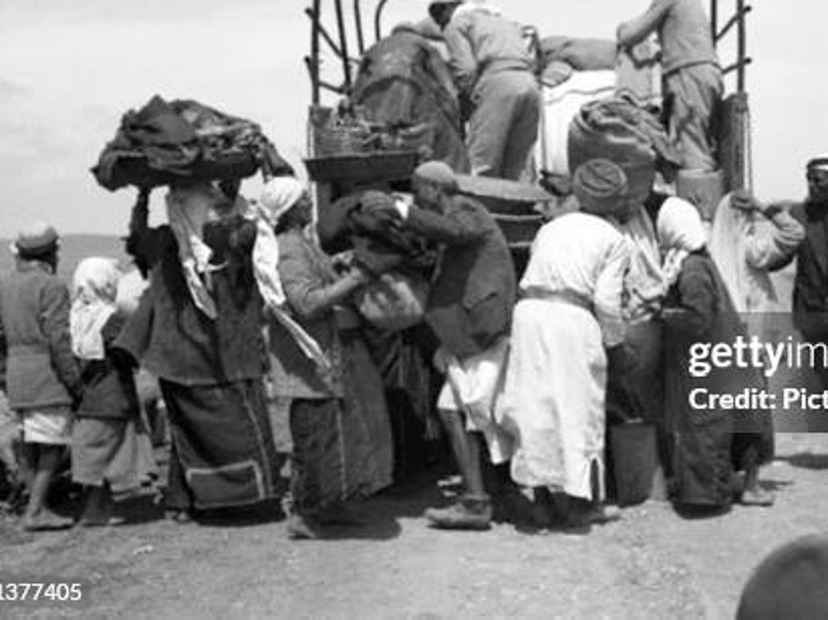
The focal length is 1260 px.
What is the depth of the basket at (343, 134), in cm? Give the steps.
Edges: (308, 131), (369, 131)
Actual size ≈ 32.9 cm
Apparent size = 369 - 308 = 61 px
Depth = focal length * actual size / apparent size = 1260 * 32.9 / 61 = 679.6 cm
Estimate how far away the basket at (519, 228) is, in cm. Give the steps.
Edges: (493, 218), (546, 220)
Actual size ≈ 30.3 cm
Apparent size = sqrt((546 - 493)^2 + (220 - 218)^2) = 53 px
Depth = focal length * actual size / apparent size = 1260 * 30.3 / 53 = 720.3 cm
